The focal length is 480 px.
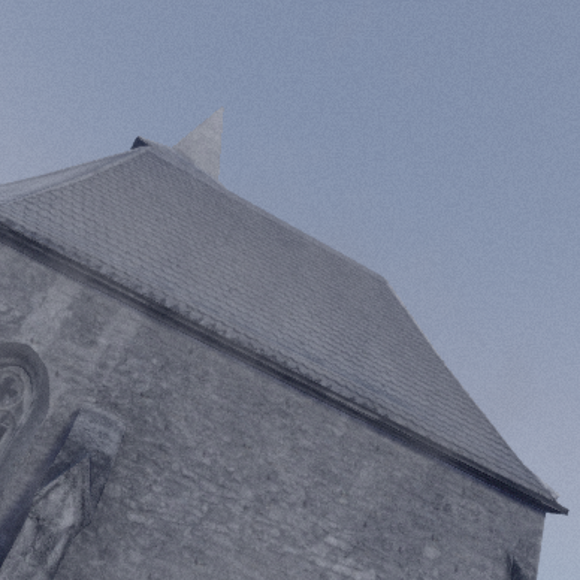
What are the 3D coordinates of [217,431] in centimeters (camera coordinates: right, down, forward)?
(-104, 201, 655)

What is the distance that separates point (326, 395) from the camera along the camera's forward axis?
7.20 m

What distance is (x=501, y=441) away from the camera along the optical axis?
355 inches

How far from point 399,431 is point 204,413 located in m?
3.05

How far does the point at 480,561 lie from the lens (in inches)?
291

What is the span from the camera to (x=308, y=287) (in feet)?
32.9

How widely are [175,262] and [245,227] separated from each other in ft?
9.65

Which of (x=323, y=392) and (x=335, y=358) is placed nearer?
(x=323, y=392)

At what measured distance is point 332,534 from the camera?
6669 millimetres

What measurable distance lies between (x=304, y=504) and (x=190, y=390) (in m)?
2.29

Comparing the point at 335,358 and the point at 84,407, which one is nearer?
the point at 84,407

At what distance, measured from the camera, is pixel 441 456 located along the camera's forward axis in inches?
302

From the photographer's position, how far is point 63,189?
8030mm

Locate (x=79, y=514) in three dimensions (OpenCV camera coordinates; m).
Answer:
(-2.15, 2.31, 4.55)

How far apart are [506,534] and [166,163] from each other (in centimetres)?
986

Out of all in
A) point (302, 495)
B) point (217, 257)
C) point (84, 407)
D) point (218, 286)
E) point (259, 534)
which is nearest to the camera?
point (84, 407)

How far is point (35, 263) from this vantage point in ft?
21.0

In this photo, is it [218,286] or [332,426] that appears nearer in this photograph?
[332,426]

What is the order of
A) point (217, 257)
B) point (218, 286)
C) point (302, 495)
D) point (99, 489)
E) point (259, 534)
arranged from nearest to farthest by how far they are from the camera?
point (99, 489), point (259, 534), point (302, 495), point (218, 286), point (217, 257)

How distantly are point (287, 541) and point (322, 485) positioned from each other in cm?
93

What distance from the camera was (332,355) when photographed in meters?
8.31

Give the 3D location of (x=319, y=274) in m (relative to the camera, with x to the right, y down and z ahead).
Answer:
(0.60, -0.30, 10.80)

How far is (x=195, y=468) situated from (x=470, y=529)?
4466 mm
